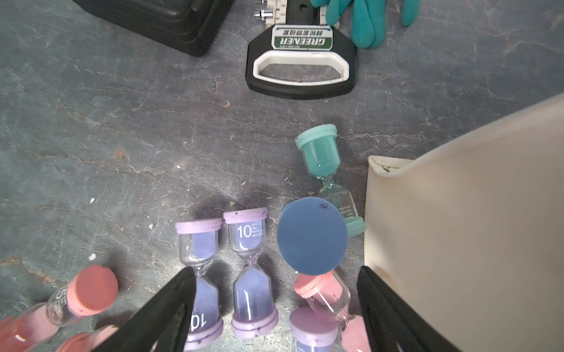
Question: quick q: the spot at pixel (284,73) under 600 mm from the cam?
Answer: yes

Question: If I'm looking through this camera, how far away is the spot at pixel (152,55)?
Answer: Its depth is about 261 mm.

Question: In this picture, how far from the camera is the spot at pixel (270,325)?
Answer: The camera is 172 mm from the spot at pixel (270,325).

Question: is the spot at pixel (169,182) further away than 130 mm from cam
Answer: yes

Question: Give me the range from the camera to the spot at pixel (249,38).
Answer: Maybe 257 mm.

